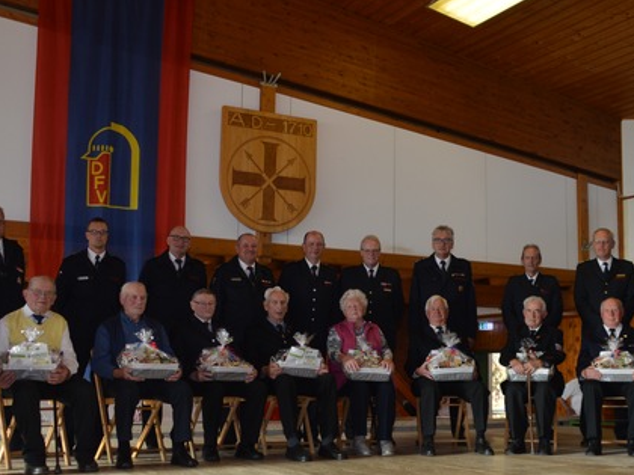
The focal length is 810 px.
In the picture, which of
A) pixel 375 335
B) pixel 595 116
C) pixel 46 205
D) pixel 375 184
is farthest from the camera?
pixel 595 116

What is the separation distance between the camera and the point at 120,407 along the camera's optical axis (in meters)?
4.75

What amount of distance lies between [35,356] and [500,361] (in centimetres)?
334

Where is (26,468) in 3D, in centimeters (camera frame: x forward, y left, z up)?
(444, 157, -125)

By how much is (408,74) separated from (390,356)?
4.92 m

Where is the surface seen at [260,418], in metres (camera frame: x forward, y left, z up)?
(5.40, 0.38, -1.21)

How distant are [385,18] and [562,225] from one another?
373 centimetres

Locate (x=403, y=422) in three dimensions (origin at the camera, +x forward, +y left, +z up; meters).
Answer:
(9.25, -1.00, -2.14)

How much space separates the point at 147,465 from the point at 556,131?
7.75 metres

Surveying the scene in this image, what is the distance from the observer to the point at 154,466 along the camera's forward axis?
4890mm

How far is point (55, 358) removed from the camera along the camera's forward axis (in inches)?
178

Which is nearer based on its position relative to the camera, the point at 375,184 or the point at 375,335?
the point at 375,335

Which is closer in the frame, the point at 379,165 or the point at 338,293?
the point at 338,293

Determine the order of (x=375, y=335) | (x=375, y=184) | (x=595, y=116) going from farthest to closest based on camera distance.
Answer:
1. (x=595, y=116)
2. (x=375, y=184)
3. (x=375, y=335)

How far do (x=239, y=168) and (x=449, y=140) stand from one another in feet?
9.37

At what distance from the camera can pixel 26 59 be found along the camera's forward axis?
7.59 meters

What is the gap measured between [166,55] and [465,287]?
3815 millimetres

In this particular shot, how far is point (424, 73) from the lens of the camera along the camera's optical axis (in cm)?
974

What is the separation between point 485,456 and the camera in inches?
215

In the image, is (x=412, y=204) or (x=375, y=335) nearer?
(x=375, y=335)

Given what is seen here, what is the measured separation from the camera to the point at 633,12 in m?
8.68

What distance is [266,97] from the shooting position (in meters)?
8.61

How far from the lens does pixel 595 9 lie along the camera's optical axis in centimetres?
869
